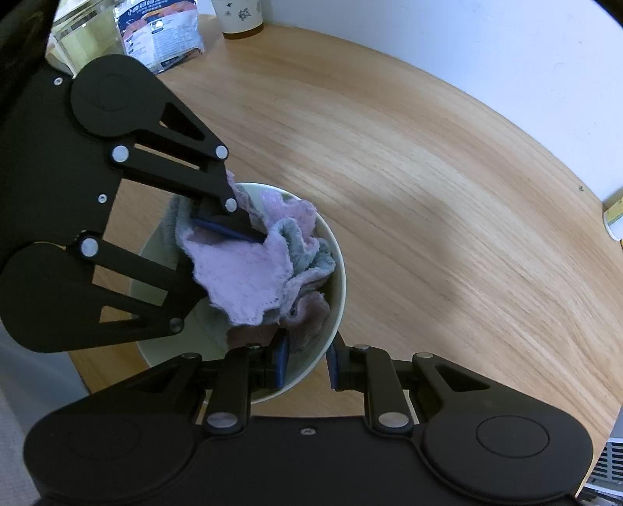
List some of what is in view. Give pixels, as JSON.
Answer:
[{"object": "glass jar", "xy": [85, 35]}, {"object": "cup", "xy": [239, 15]}, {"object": "printed packet", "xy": [159, 35]}, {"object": "bowl", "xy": [343, 272]}, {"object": "cloth", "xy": [241, 280]}]

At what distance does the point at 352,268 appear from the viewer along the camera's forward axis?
199mm

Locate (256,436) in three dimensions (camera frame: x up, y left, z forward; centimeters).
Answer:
(-3.3, 1.1, 5.1)

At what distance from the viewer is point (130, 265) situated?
10.7 centimetres

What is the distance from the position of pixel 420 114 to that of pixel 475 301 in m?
0.184

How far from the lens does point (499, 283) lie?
0.613 feet

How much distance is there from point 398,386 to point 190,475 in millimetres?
58

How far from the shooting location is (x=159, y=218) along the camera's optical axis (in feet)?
0.738

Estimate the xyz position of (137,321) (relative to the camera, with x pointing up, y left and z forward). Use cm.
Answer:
(-2.5, 8.6, 12.3)

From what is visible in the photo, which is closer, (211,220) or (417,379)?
(417,379)

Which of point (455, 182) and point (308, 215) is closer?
point (308, 215)

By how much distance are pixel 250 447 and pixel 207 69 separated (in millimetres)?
403

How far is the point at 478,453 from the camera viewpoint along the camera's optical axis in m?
0.039

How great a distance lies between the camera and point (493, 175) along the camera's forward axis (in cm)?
21.6

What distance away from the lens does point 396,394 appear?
69 millimetres

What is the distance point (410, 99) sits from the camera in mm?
248

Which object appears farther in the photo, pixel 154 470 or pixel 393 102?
pixel 393 102

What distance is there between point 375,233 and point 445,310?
0.243ft
